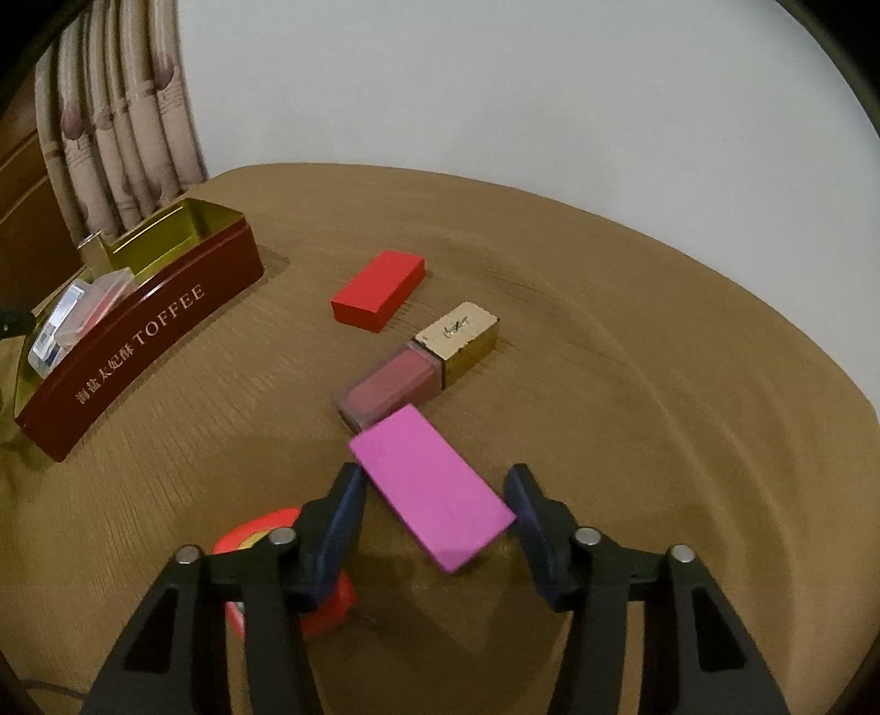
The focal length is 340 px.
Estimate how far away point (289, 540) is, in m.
0.07
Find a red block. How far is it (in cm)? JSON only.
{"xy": [380, 289], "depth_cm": 20.7}
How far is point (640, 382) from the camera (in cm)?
16.3
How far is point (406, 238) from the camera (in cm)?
28.1
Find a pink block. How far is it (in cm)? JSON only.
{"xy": [444, 502], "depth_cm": 9.8}
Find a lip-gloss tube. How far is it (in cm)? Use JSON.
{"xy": [454, 344], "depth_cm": 16.8}
